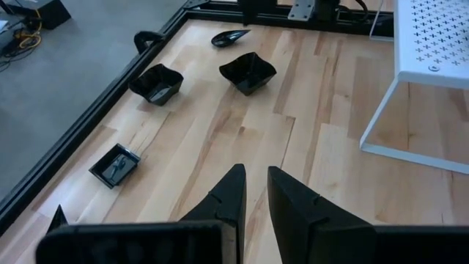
Operator: how far left right up down to get on the white perforated tray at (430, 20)
Robot: right: 0.229 m / up: 0.088 m
Operator: How far the fingers are from the black square mini plate at (118, 162)?
Robot: 0.355 m
Operator: Quick check: fingertips to the white perforated tray, along the approach axis, how far?
Robot: 0.226 m
